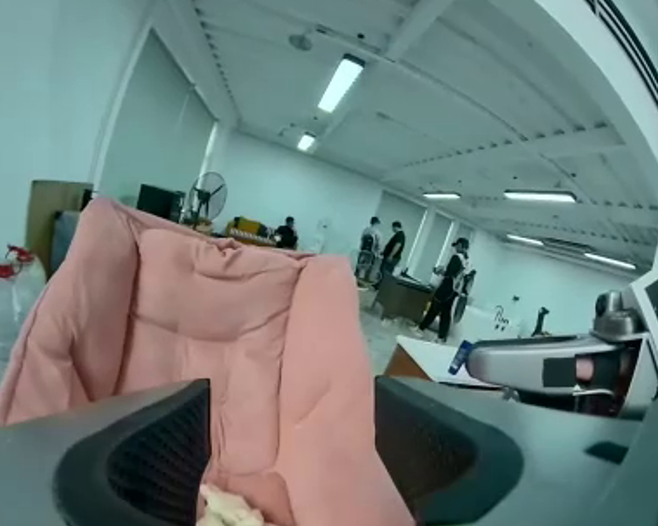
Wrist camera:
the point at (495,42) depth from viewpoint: 1.47 meters
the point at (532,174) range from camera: 3.41 meters
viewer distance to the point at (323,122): 4.30 meters
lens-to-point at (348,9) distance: 1.62 meters
